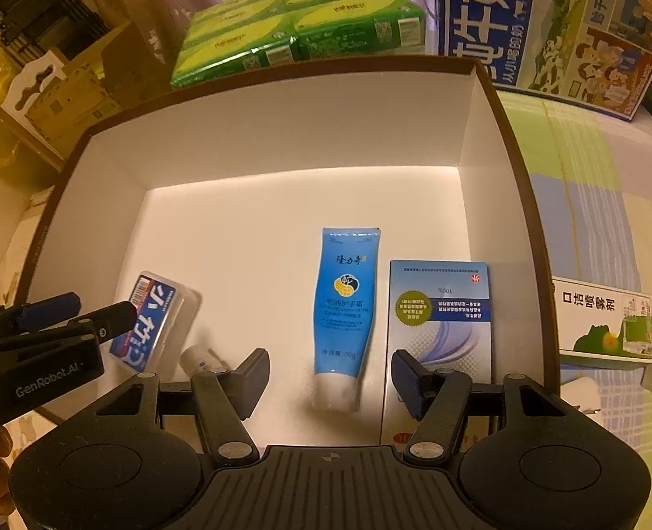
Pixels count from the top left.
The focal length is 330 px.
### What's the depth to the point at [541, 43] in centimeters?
~22.5 centimeters

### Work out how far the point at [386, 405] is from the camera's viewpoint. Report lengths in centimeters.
~17.3 centimeters

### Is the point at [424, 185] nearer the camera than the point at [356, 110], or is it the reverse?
The point at [356, 110]

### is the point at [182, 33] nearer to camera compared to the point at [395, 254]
No

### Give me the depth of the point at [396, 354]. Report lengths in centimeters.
~12.3 centimeters

